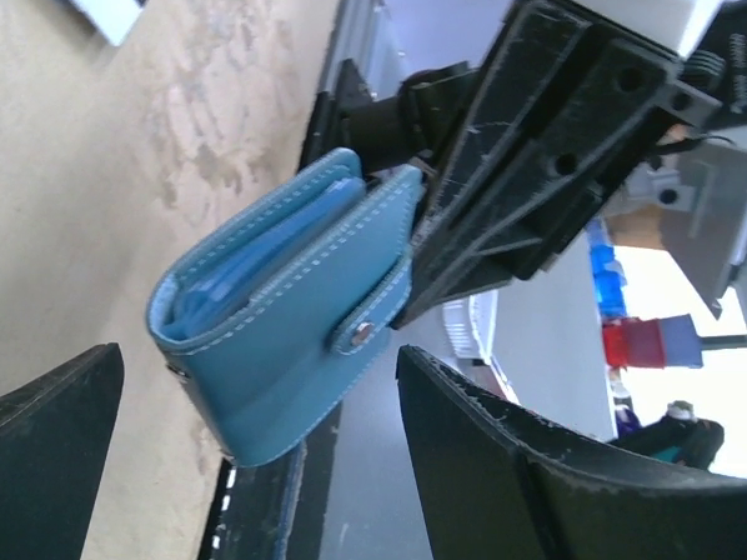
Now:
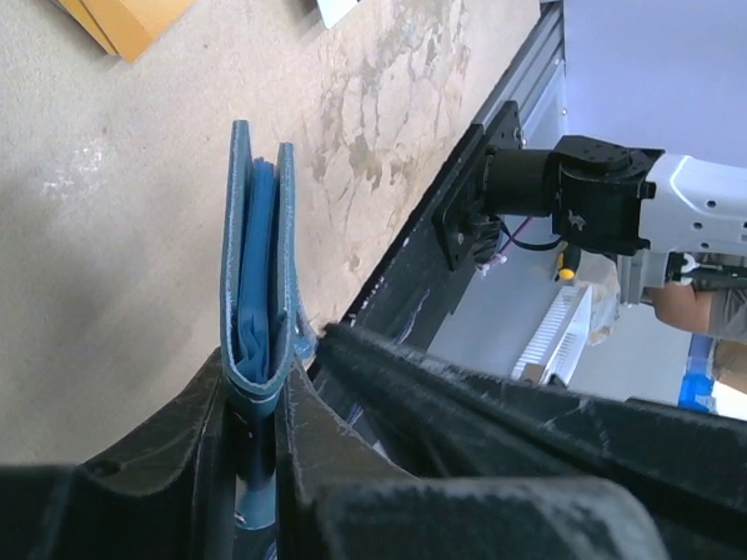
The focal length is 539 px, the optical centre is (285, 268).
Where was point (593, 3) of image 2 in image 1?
out of view
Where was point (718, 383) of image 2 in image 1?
[617, 246]
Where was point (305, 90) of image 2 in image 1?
[120, 119]
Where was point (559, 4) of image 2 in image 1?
out of view
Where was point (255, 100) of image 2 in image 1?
[63, 149]
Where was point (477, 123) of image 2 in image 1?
[322, 91]
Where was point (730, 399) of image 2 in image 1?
[629, 256]
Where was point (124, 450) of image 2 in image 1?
on the gripper
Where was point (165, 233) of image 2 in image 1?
[4, 334]
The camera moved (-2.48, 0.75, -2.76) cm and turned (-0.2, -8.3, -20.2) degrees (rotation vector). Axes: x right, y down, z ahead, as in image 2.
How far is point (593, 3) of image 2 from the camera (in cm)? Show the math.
In image 1: out of view, so can't triangulate
Estimated depth ≈ 62.7 cm
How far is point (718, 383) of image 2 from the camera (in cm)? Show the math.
In image 1: (617, 246)
Lens distortion: small
Corrected for the turn = (617, 246) rotated by (0.2, 8.3, 20.2) degrees = (720, 385)
Shift in x = 720 − 718 = 2 px, too small to triangulate
Estimated depth ≈ 250.4 cm
